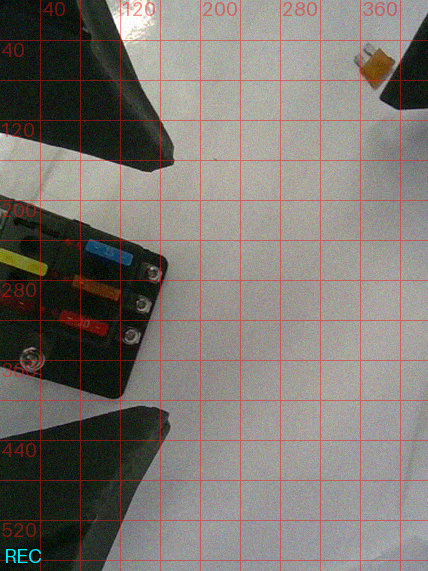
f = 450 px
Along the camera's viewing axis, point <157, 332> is 213 mm out.
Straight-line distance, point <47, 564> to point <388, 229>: 231 mm.
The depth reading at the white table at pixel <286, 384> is 229 mm.
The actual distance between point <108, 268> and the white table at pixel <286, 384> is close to 108 mm.
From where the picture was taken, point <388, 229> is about 248 mm away.
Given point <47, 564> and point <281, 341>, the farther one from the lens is point <281, 341>.
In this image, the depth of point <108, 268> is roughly 186 mm.
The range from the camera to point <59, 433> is 124 mm.
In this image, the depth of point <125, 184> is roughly 212 mm.
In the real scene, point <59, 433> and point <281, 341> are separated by 132 mm, point to point.
